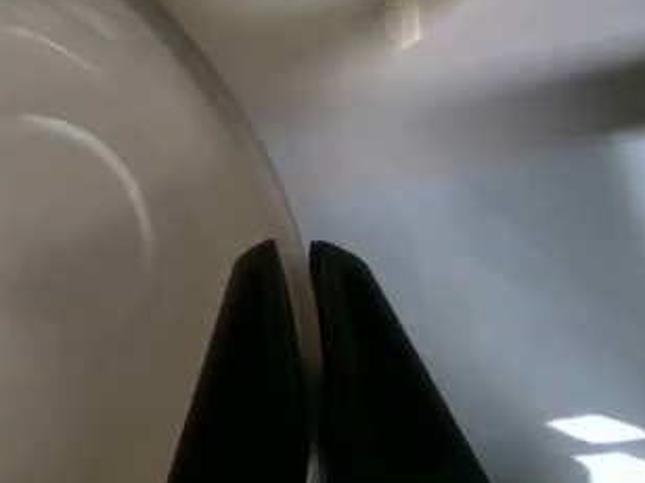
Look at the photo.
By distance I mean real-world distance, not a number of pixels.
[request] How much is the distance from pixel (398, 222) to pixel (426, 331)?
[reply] 10.0 centimetres
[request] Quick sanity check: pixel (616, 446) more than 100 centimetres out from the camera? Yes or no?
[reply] no
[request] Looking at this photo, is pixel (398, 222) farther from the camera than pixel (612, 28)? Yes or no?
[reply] yes
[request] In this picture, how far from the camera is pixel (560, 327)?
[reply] 61.0 centimetres
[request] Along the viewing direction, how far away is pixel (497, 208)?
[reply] 61.3 centimetres
